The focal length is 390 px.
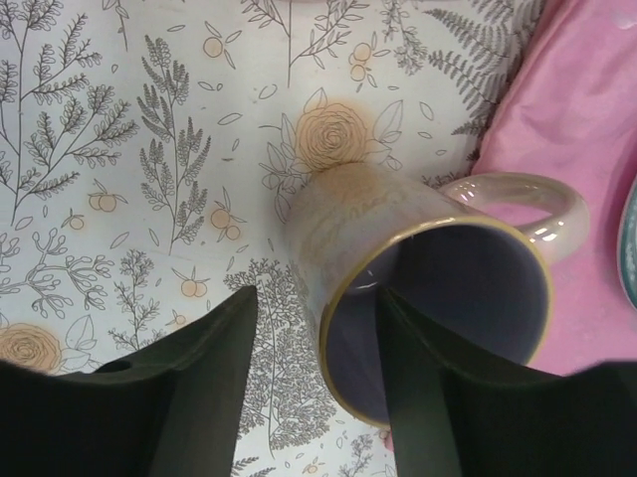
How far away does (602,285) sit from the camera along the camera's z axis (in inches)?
11.22

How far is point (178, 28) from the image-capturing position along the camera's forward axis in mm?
188

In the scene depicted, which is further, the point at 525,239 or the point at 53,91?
the point at 53,91

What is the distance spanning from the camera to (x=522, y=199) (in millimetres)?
191

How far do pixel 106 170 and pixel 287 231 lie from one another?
0.330ft

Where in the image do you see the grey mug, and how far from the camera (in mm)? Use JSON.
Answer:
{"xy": [358, 213], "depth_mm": 144}

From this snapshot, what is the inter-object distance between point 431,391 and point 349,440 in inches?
10.34

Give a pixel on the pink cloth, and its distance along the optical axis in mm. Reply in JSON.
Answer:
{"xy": [587, 109], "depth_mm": 217}

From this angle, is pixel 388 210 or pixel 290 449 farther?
pixel 290 449

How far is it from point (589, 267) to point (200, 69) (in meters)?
0.287

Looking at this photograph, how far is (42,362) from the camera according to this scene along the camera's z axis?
234mm

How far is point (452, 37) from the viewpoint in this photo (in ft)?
0.697

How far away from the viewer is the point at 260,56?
198 mm

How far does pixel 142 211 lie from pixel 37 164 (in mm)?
54

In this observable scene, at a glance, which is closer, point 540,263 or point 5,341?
point 540,263

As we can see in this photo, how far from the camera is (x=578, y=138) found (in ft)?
0.732

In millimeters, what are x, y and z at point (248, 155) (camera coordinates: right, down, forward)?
(-39, -48, 214)

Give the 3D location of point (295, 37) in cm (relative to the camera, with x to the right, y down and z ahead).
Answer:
(-1.2, -10.5, 19.8)

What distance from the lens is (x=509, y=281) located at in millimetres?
148
